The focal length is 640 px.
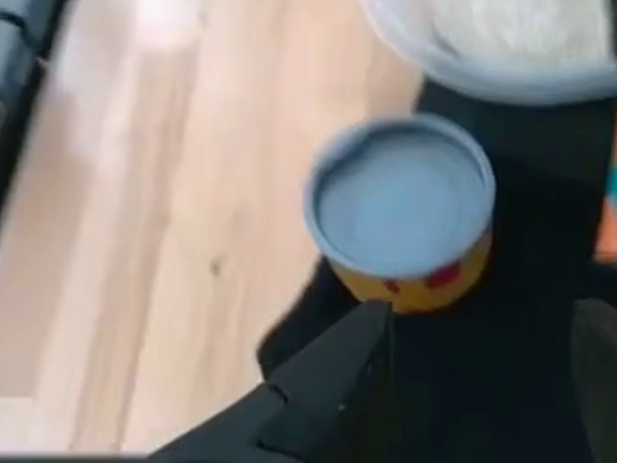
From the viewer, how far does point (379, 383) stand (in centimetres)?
8.9

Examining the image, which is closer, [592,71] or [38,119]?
[592,71]

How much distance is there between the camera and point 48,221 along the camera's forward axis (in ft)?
1.114

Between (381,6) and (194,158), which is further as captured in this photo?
(194,158)

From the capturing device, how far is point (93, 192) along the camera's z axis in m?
0.337

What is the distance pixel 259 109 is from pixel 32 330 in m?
0.144

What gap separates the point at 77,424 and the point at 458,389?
0.166 m

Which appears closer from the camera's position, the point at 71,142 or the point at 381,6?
the point at 381,6

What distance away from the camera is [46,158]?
1.178 ft

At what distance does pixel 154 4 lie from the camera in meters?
0.382

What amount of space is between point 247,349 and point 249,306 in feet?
0.061

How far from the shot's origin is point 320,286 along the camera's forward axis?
24.6cm

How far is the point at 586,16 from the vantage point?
0.248 meters

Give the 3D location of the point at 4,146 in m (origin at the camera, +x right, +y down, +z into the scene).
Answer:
(-0.154, -0.044, 0.364)

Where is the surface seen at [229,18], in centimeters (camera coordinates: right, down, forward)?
(-4.0, -11.4, 35.6)

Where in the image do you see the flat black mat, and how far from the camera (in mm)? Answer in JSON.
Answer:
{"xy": [529, 408], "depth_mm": 193}

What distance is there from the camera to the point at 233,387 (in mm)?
266

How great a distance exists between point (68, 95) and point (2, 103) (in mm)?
31
